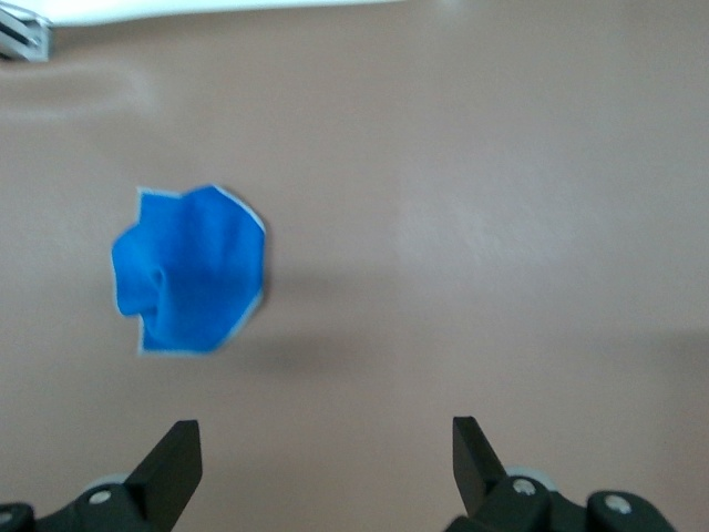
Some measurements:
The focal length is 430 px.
**what is distance of pixel (137,431) to the camera
Use inches. Format: JSON**
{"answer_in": 19.8}

**distance from camera to pixel (314,154)? Use inches. Format: JSON**
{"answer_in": 18.7}

**Estimate the distance that separates pixel (120,192) and pixel (290,408). Use inches. Format: JSON**
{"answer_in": 12.5}

**From where this photo was taken, how far away is pixel (485,335)? Use inches. Format: JSON**
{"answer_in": 18.3}

**how far away is pixel (546,451) from the camera in this shot
Use inches. Format: JSON**
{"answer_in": 18.2}

**Looking at this photo, what's the depth of pixel (290,408)? Use inches. Format: JSON**
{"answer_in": 19.1}

